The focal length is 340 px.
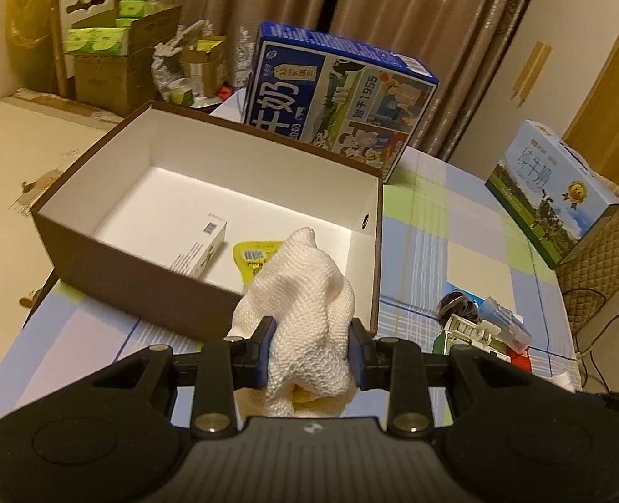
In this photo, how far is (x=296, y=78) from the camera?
17.16 inches

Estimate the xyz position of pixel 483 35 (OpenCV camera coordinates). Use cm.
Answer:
(73.6, -90.8, 107.9)

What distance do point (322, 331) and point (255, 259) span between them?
302 millimetres

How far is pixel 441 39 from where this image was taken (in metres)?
1.223

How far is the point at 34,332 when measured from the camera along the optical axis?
0.276 meters

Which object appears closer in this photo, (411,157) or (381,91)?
(381,91)

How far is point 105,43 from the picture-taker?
0.807 m

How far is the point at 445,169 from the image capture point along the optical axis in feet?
2.426

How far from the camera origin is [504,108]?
1.053 metres

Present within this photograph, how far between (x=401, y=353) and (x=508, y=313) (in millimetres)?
403

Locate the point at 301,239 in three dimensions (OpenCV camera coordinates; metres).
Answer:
(-0.004, -0.006, 0.160)

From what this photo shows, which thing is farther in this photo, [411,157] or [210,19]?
[210,19]

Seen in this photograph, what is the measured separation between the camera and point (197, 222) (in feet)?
1.457

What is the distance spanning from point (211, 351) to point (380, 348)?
0.173ft

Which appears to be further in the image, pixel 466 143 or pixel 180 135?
pixel 466 143

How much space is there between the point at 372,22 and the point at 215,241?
55.57 inches

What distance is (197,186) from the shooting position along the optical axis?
0.486 metres
